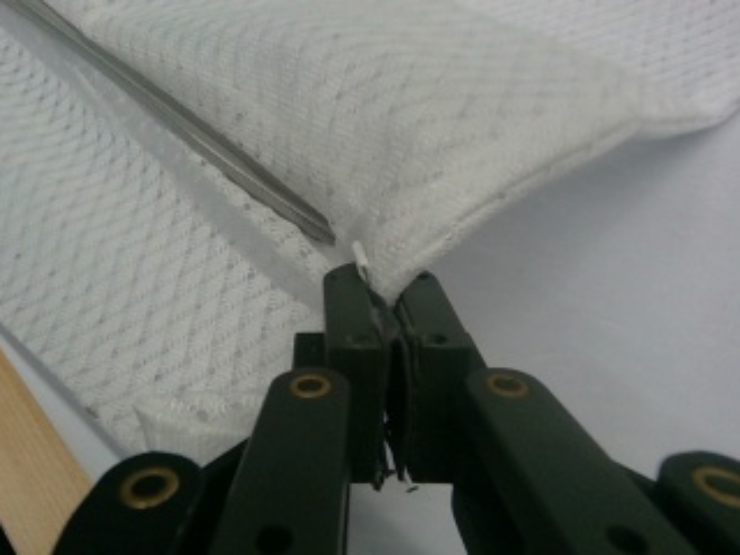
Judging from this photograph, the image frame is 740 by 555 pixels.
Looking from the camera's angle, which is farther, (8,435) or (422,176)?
(8,435)

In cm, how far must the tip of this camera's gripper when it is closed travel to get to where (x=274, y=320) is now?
3.9

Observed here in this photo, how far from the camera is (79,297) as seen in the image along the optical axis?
0.156m

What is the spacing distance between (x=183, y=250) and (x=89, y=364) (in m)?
0.044

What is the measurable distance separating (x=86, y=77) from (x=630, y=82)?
0.194m

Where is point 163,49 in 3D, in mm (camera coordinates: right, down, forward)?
(-71, -79, 167)

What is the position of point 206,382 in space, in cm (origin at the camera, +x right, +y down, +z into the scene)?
(-4.4, 2.8, 13.1)

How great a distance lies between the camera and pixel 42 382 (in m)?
0.156

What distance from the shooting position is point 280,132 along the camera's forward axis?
0.489 feet

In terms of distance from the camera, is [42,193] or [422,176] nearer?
[422,176]

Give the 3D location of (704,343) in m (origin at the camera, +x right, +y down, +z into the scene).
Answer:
(0.091, 0.018, 0.143)

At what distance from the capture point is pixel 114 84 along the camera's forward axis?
0.180 metres

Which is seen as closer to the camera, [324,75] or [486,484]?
[486,484]

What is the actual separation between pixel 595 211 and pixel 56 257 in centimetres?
17.8

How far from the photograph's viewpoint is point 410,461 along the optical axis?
0.078 m

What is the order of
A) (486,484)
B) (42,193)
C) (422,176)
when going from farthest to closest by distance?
(42,193), (422,176), (486,484)

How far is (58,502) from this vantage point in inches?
5.71

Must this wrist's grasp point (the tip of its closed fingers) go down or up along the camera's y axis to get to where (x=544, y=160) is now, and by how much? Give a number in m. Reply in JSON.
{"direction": "up", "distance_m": 0.033}

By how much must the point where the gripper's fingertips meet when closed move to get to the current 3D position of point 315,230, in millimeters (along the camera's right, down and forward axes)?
(-16, -20, 30)

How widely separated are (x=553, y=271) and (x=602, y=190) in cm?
3.4

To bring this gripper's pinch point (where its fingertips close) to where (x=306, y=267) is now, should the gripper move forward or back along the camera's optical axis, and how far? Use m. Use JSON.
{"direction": "forward", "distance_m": 0.029}

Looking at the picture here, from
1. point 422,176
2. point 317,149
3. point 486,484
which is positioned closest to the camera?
point 486,484

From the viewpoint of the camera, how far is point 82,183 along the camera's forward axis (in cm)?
17.3

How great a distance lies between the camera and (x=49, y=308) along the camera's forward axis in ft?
0.514

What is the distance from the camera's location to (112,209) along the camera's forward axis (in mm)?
168

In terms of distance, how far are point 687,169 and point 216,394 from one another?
0.160 metres

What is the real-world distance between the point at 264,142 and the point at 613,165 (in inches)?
4.48
